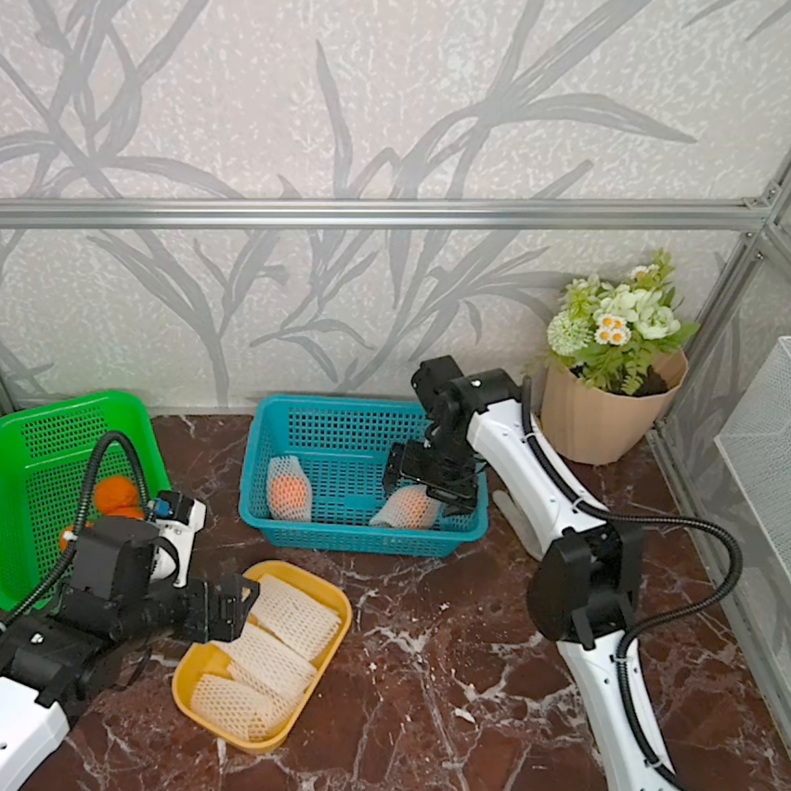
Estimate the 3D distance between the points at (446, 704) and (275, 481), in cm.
39.9
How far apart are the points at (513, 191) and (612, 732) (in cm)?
71.2
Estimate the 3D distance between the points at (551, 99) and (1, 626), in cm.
87.7
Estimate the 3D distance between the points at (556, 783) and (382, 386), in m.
0.687
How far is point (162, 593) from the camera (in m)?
0.647
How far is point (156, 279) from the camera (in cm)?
106.4
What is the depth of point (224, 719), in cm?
83.5
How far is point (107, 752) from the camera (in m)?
0.858
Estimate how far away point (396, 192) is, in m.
0.965
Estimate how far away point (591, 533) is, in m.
0.666
